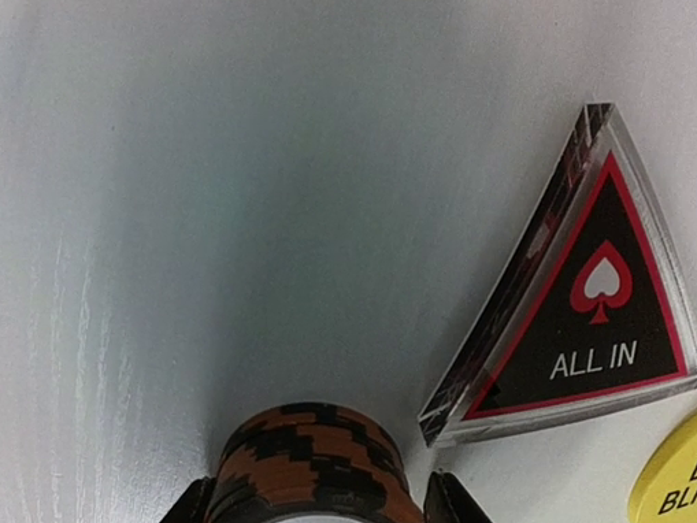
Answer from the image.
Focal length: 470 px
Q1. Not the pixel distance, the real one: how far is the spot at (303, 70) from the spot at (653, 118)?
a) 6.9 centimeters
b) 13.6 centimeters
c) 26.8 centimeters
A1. a

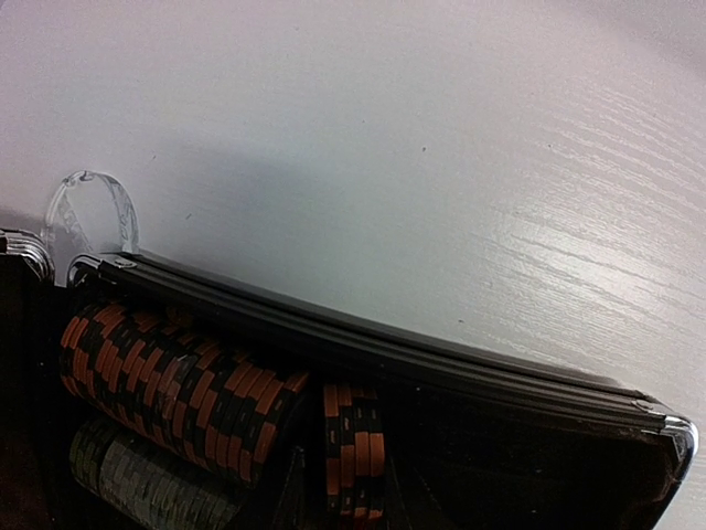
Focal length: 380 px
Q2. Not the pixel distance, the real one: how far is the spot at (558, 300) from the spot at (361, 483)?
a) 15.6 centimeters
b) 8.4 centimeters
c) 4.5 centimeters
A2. b

